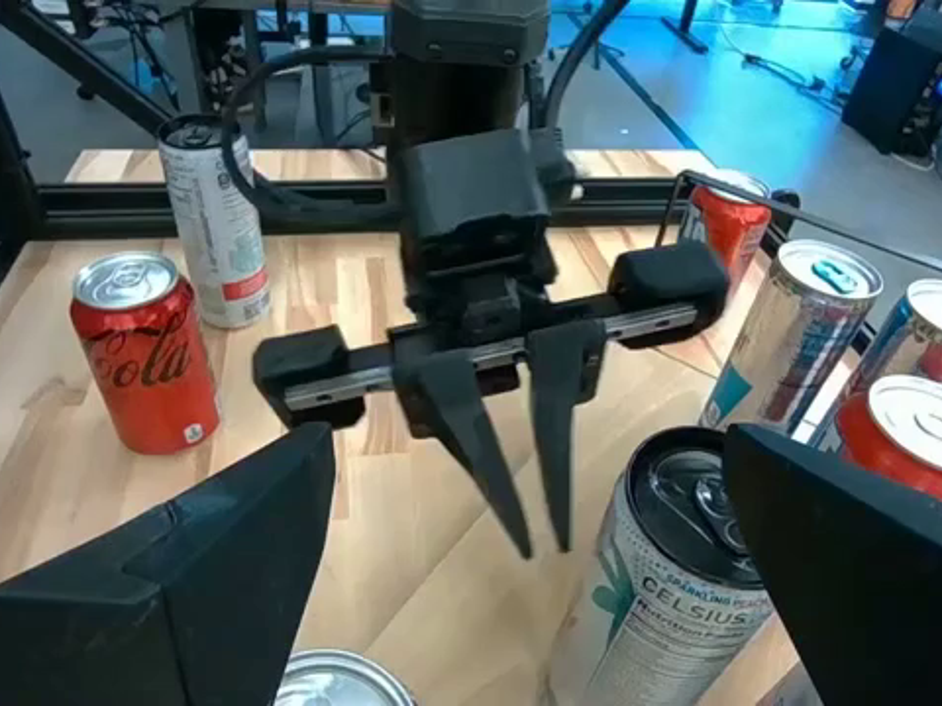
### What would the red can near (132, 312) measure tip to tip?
Best guess, 12.7cm.

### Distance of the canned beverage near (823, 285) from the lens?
The camera is 31.2cm from the canned beverage near (823, 285).

